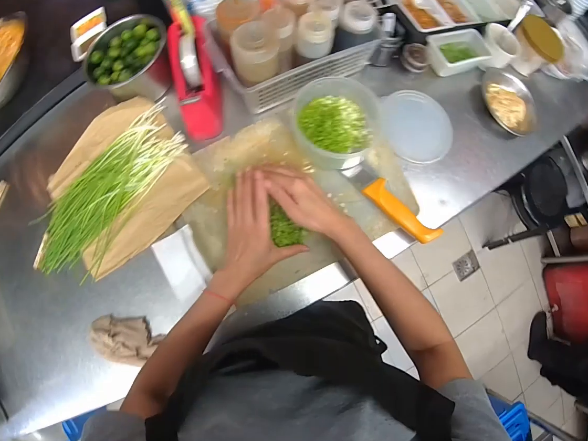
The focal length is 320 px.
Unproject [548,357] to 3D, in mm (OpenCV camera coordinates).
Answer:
(1508, 787, 1329)

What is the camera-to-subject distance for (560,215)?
1.070m

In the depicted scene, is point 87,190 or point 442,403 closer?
point 442,403

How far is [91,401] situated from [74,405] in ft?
0.192

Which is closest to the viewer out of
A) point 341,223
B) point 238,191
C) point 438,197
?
point 341,223

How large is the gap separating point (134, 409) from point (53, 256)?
36.5 cm

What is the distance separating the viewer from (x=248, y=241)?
1.474 ft

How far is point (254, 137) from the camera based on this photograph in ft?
1.688

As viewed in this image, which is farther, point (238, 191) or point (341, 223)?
point (238, 191)

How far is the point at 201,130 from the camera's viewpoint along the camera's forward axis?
0.513 meters

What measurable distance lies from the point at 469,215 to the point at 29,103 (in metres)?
1.719

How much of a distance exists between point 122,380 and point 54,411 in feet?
0.815

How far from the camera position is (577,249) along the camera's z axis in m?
1.203

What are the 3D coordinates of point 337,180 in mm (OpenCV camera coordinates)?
(70, -64, 507)

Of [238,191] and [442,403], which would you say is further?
[238,191]

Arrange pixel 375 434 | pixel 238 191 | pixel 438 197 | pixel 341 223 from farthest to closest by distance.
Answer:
pixel 438 197, pixel 238 191, pixel 341 223, pixel 375 434

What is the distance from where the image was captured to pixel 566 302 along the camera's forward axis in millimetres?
1225

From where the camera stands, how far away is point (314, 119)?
0.505 m

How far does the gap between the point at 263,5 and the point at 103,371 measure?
671 millimetres

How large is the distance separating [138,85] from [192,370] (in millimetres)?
476

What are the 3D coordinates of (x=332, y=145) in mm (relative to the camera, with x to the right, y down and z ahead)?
(60, -118, 497)

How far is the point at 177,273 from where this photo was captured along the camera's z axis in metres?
0.473

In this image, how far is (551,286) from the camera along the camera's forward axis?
1.336 m
